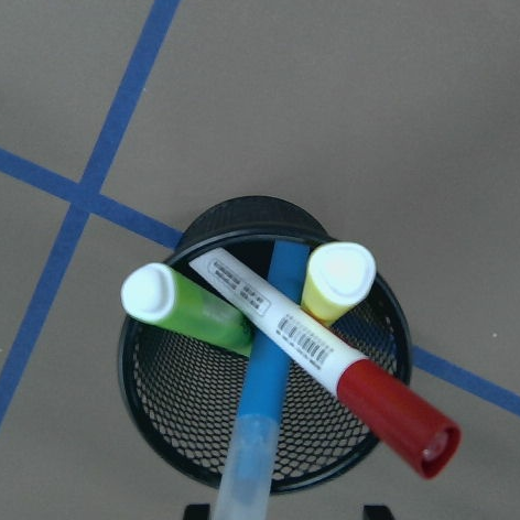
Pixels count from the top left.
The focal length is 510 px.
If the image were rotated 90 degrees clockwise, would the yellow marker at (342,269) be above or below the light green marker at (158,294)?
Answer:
below
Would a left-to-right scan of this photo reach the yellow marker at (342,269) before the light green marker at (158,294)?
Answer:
no
